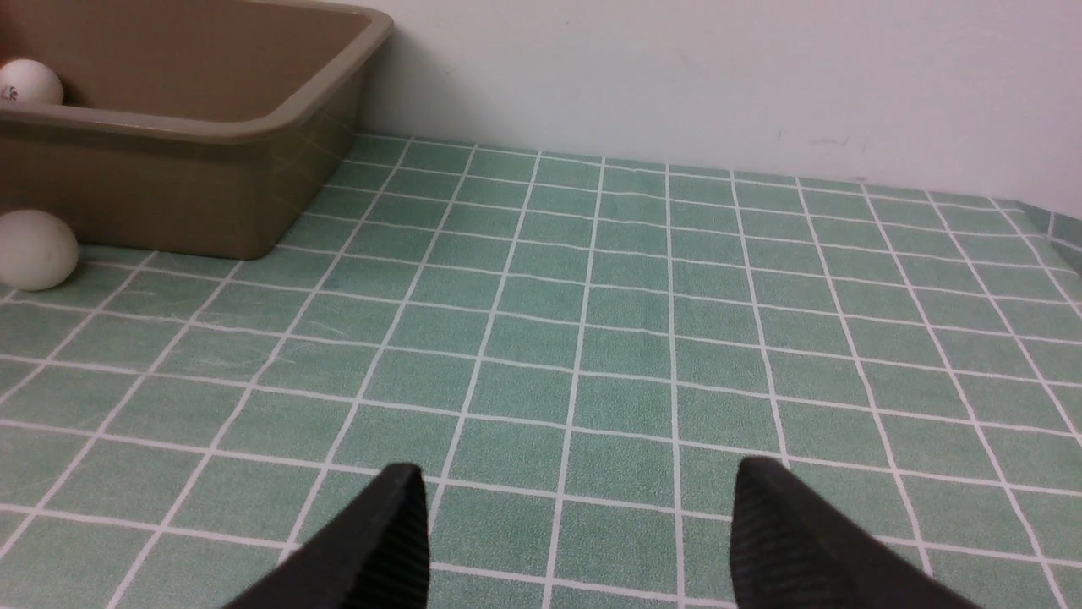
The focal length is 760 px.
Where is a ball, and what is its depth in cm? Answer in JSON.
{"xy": [39, 246], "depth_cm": 37.4}
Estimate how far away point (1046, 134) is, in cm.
54.4
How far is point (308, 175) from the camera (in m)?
0.456
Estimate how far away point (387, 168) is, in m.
0.532
